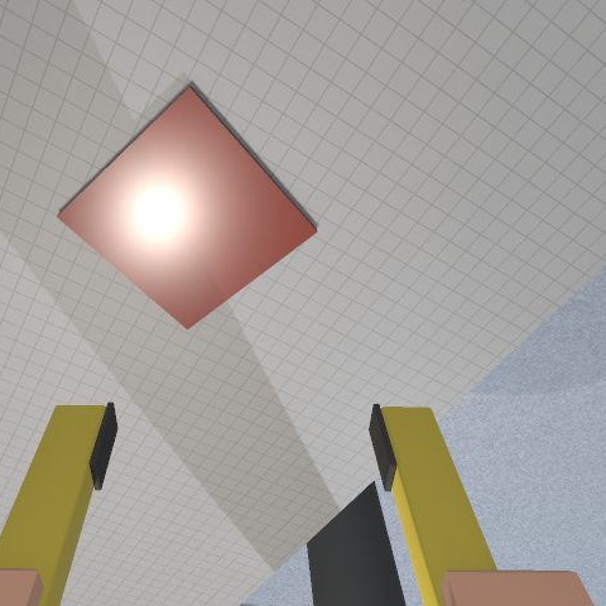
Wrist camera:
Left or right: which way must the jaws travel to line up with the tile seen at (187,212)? Left
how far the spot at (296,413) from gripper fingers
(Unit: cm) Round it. 23 cm
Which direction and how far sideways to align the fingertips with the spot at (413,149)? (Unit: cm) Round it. Right 8 cm
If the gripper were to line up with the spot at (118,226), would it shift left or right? Left
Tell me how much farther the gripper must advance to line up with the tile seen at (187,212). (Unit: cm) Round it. 16 cm
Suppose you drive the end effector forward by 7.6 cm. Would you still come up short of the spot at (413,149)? Yes
